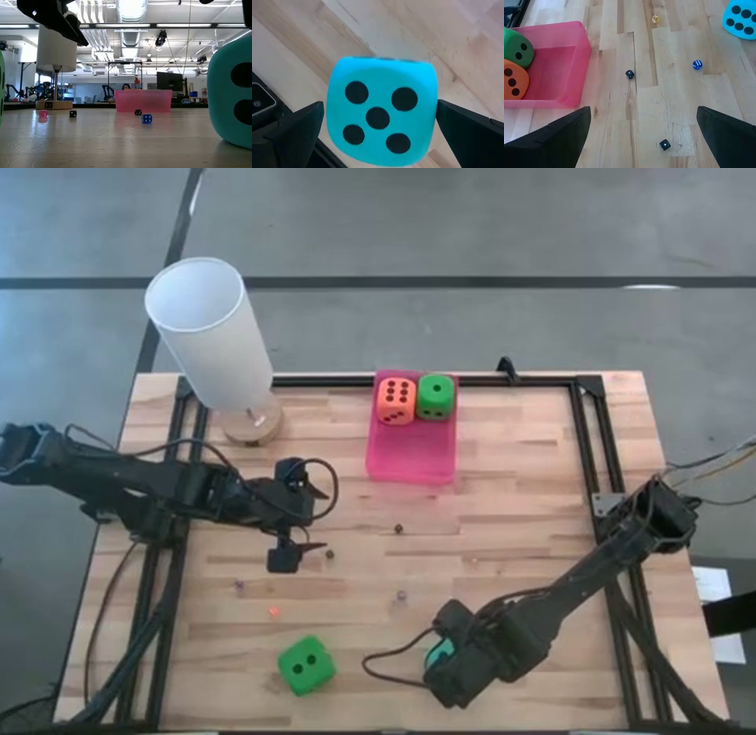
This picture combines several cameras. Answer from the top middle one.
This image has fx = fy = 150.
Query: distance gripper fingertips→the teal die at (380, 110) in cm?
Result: 0.4 centimetres
